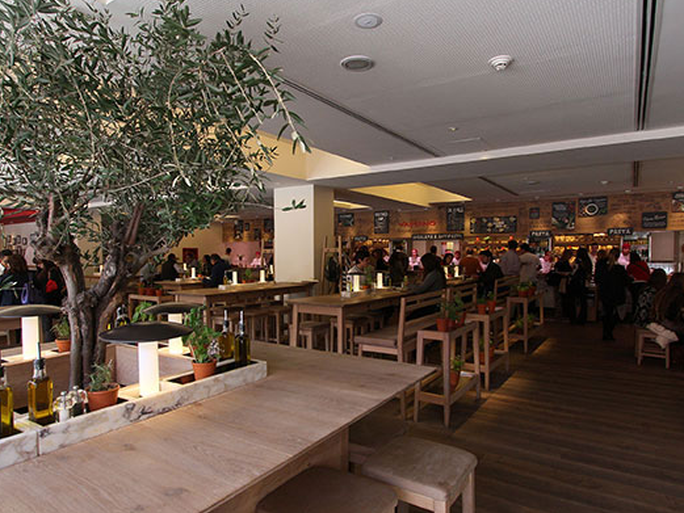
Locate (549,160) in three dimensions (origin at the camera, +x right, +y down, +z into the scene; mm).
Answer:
(2877, -1329, 6293)

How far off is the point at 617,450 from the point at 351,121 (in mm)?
3796

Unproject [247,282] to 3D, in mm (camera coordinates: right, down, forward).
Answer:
(-1849, 514, 8606)

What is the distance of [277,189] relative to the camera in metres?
8.79

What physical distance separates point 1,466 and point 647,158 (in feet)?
23.4

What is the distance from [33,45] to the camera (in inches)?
53.0

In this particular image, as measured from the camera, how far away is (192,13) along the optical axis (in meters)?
2.58

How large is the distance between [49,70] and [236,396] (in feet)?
4.44

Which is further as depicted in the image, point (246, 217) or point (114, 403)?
point (246, 217)

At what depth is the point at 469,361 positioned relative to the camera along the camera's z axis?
5641 millimetres

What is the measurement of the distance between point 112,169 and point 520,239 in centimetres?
1239

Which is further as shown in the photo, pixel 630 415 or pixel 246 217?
pixel 246 217

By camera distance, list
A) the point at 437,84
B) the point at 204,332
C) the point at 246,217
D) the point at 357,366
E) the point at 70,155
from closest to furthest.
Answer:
1. the point at 70,155
2. the point at 204,332
3. the point at 357,366
4. the point at 437,84
5. the point at 246,217

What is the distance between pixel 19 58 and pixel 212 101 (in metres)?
0.57

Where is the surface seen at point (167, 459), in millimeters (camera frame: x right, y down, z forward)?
(-522, 607, 1300)

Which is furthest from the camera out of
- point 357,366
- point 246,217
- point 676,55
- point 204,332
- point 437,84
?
point 246,217

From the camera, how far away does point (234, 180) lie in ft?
6.01

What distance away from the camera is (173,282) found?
8.58m

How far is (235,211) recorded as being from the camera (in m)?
1.96

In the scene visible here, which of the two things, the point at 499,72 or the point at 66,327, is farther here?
the point at 499,72

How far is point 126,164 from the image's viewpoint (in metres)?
1.58

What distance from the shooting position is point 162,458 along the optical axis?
1.31 meters

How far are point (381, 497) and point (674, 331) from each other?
5980 millimetres
